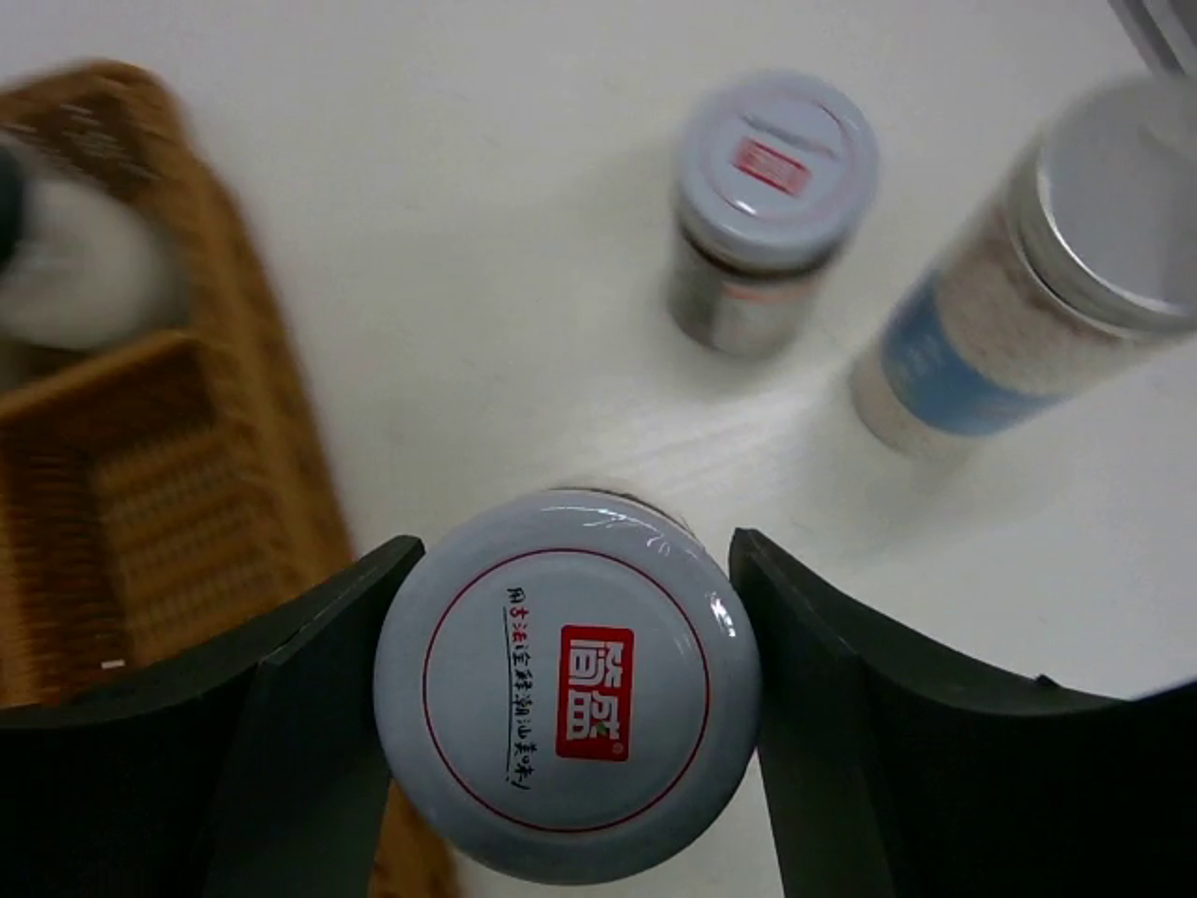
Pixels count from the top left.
What's the camera's distance to the silver-lidded spice jar at [1067, 285]?
A. 23 mm
B. 158 mm
C. 44 mm
D. 83 mm
B
Work out how long the white-lidded jar at [778, 163] is.
A. 102 mm
B. 49 mm
C. 24 mm
D. 11 mm
A
Please work out how wide the white-lidded jar at [778, 163] is.
A. 198 mm
B. 374 mm
C. 105 mm
D. 56 mm
D
Could you work out the distance between the silver-lidded spice jar at [1067, 285] and the white-lidded jar at [778, 163]?
A. 166 mm
B. 93 mm
B
